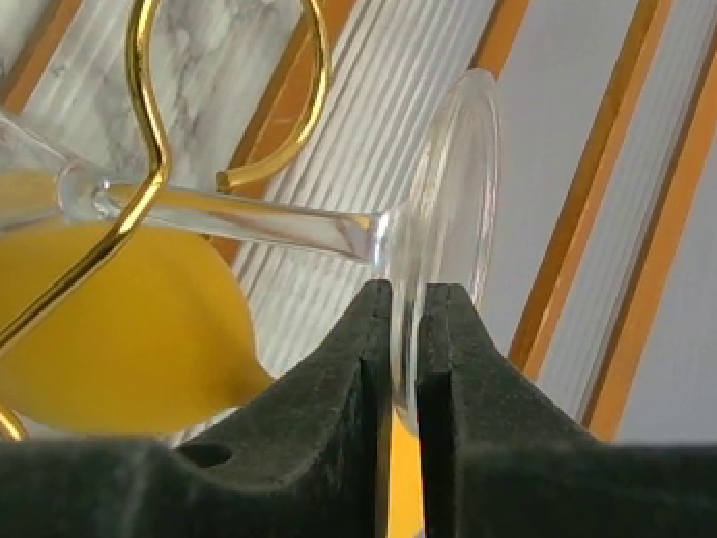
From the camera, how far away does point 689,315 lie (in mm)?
567

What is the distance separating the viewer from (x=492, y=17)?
461 mm

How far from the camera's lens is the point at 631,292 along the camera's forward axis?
14.17 inches

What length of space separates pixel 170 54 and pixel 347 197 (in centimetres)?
18.6

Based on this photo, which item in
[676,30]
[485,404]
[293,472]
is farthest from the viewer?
[676,30]

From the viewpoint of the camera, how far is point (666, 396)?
0.588m

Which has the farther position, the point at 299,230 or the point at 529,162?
the point at 529,162

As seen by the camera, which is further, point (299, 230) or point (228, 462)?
point (299, 230)

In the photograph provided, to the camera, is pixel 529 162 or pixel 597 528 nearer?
pixel 597 528

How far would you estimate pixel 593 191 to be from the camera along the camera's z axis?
0.982 ft

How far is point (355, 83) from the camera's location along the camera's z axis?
606 mm

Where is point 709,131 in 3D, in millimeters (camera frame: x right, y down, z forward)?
(171, -67, 378)

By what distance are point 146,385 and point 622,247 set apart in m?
0.214

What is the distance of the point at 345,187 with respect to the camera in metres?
0.624

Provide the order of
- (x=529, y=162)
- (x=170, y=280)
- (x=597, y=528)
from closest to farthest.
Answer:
(x=597, y=528), (x=170, y=280), (x=529, y=162)

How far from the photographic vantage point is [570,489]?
33mm

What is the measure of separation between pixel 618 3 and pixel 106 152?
353 mm

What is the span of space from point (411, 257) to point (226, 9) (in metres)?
0.400

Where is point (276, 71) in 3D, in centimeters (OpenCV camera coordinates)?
(-3.5, -8.6, 35.5)

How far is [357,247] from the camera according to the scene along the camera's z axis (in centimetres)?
16.2

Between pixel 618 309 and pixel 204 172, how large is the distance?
11.21 inches

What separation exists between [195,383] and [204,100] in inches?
11.87

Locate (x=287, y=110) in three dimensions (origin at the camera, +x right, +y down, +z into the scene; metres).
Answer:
(-0.031, -0.070, 0.358)
